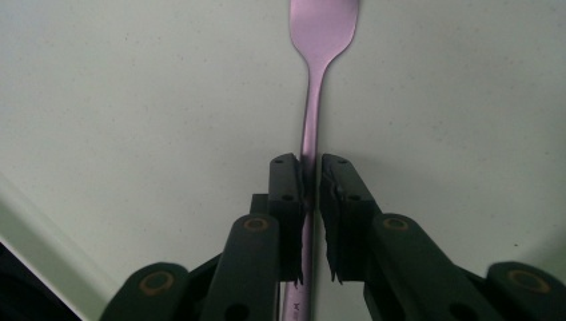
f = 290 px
- Check which of the fork located at (314, 100) and the tray located at (134, 134) is farther from the camera.
- The tray, by depth.
- How far away from the viewer does the surface at (347, 242) sit?
- The depth is 7.5 centimeters.
- Ranking the surface at (31, 293) and the surface at (166, 96) by distance from the camera, which comes out farther?
- The surface at (31, 293) is the more distant one.
- What depth does the camera see the surface at (187, 15) at?
- Somewhere near 11.6 centimeters.
- What's the depth to the surface at (522, 43)?
- The camera is 9.3 centimeters from the surface at (522, 43).
- Give the depth of the surface at (362, 15) relative to the camera.
- 10.2 centimeters or so.
- Measure the straight-line distance from the tray located at (134, 134) to the fork located at (314, 100).
- I'd say 8.3 centimeters.
- the depth at the surface at (220, 145)?
- Looks like 12.2 centimeters.
